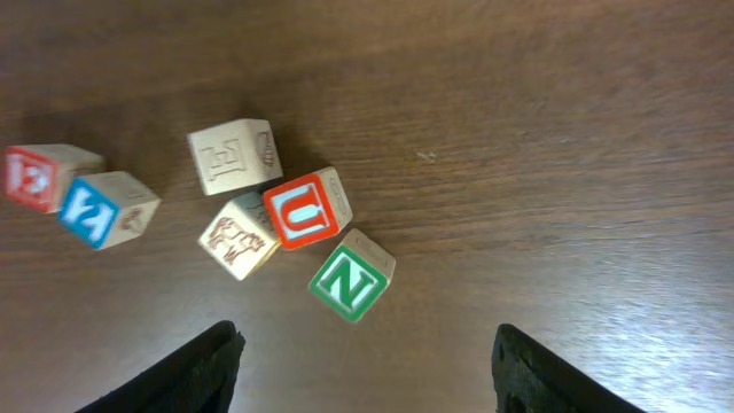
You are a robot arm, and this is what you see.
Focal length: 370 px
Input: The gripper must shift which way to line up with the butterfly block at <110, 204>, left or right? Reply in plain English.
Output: The butterfly block at <110, 204> lies to the gripper's left.
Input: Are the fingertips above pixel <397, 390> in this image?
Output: Yes.
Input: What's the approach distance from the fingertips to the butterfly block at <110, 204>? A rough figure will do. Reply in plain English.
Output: In the pointing direction, the distance still to close between the jaws and the butterfly block at <110, 204> is 4 in.
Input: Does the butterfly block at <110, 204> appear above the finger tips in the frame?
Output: Yes.
